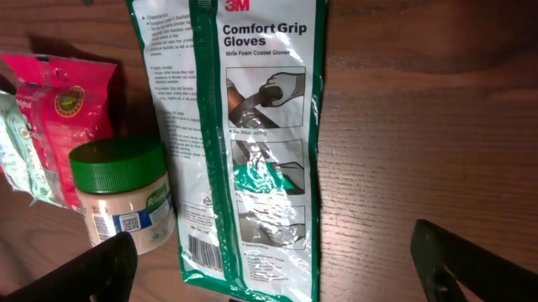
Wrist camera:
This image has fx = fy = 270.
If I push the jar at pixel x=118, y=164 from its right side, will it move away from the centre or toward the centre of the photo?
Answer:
away from the centre
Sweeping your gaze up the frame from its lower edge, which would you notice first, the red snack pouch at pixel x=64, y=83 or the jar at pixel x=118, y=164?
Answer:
the jar
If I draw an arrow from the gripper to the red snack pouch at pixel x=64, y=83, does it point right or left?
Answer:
left
